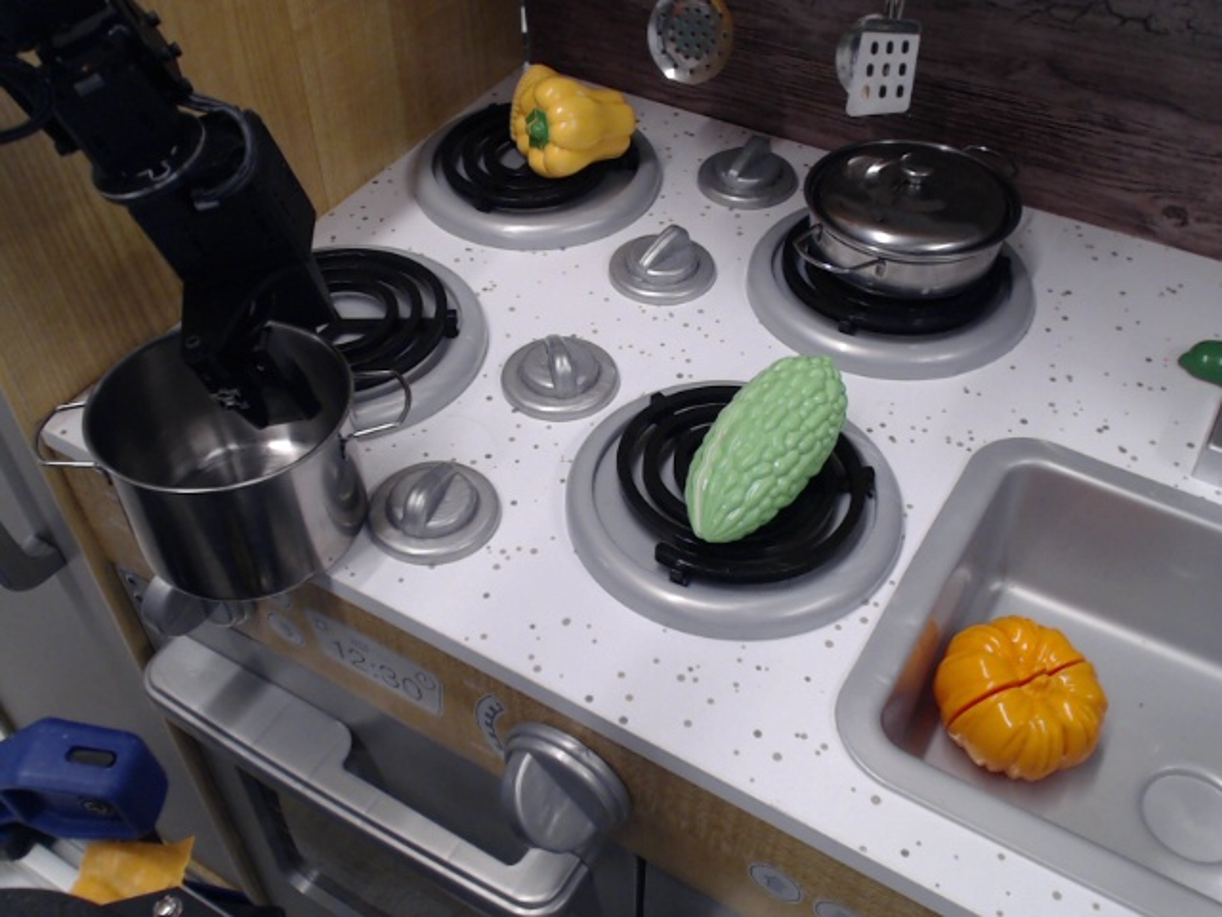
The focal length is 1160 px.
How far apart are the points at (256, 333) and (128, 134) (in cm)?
7.7
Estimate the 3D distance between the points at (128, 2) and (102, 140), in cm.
4.4
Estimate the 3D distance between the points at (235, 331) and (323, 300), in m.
0.072
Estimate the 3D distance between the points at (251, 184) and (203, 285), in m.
0.049
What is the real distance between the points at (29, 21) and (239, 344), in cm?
12.1
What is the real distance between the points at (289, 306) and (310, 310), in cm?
0.8
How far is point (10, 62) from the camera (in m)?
0.348
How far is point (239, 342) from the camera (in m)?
0.404
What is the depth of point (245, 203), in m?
0.379
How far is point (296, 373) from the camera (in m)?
0.426
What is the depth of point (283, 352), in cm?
41.8
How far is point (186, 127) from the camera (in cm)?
38.1
